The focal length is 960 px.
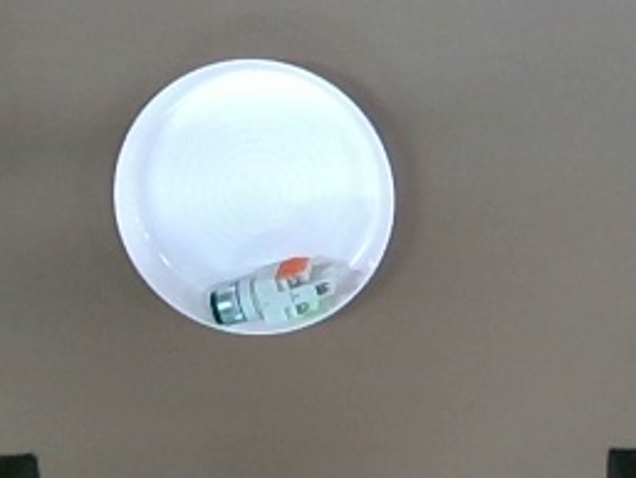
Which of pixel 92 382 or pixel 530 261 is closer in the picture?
pixel 530 261

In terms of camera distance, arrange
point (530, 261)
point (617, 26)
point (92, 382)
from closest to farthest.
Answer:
1. point (617, 26)
2. point (530, 261)
3. point (92, 382)

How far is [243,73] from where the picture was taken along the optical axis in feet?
2.02

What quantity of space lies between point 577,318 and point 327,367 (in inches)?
6.86

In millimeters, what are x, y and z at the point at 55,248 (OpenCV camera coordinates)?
(-178, 5, 675)

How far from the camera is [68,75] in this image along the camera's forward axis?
0.64 metres

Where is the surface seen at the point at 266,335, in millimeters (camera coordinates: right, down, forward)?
(-35, 65, 674)

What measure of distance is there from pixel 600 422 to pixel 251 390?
0.24 metres

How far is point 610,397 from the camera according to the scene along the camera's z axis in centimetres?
66.2

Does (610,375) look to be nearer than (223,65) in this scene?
No

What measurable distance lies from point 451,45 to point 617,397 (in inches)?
10.52

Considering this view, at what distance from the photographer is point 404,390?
2.218 ft

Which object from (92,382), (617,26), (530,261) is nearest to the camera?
(617,26)

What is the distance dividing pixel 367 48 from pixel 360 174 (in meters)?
0.08

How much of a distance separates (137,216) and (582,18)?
0.32 m

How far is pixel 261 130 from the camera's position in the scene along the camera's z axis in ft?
2.07

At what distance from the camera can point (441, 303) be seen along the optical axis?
0.66 metres

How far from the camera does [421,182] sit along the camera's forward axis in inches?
25.03

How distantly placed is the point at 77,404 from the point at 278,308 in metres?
0.17

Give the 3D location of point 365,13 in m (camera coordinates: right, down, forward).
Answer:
(0.030, -0.146, 0.610)

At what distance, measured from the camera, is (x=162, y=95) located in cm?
61.9

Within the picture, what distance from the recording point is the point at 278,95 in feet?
2.04
